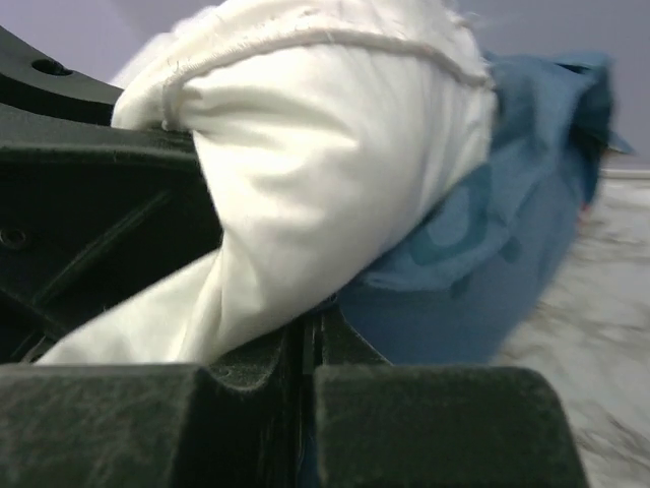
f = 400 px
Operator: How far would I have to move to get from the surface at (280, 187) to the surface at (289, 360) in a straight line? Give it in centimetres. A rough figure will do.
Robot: Close to 4 cm.
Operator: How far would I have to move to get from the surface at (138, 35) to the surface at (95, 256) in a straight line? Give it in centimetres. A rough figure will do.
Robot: Close to 85 cm.
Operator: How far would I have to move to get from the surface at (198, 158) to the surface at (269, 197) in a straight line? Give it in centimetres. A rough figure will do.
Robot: Close to 2 cm.
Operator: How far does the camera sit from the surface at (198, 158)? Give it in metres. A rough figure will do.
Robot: Its depth is about 0.09 m.
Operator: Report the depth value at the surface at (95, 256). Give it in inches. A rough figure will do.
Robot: Looks like 4 in.
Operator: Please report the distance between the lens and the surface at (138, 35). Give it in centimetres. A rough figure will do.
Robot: Somewhere near 78 cm.
